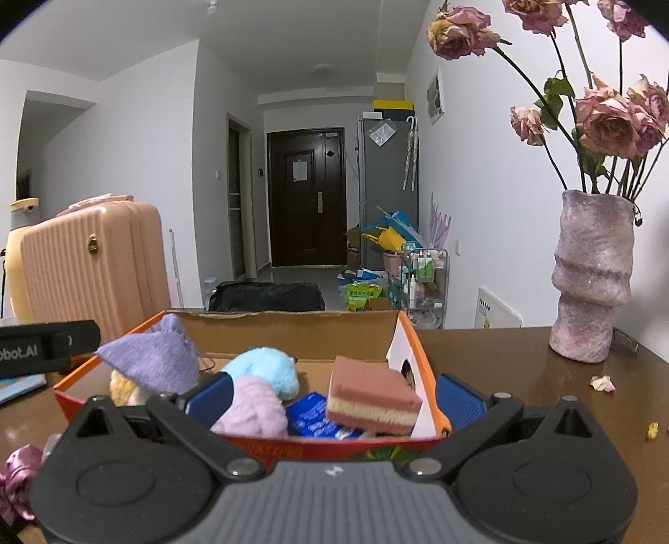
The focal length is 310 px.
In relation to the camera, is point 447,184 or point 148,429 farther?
point 447,184

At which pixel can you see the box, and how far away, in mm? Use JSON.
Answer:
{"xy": [412, 335], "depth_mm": 306}

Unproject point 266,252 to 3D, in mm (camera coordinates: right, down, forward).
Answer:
(-1065, -770, 4706)

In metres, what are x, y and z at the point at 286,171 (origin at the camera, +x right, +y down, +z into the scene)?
(-0.748, -1.989, 4.405)

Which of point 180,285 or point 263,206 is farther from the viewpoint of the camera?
point 263,206

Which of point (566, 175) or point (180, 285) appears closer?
point (566, 175)

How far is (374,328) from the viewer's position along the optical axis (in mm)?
387

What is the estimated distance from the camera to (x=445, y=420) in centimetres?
17.8

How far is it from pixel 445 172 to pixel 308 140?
3.10 m

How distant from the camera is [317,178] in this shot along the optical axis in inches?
174.20

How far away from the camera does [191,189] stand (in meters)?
2.39

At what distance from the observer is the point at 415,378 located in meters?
0.26

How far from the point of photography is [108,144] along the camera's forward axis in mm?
2235

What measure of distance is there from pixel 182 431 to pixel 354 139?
4815mm

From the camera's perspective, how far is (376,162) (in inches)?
105.28

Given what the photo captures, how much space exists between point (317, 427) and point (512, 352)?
32.2 cm

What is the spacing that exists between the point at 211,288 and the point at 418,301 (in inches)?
78.40

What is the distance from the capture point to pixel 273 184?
4.48 m
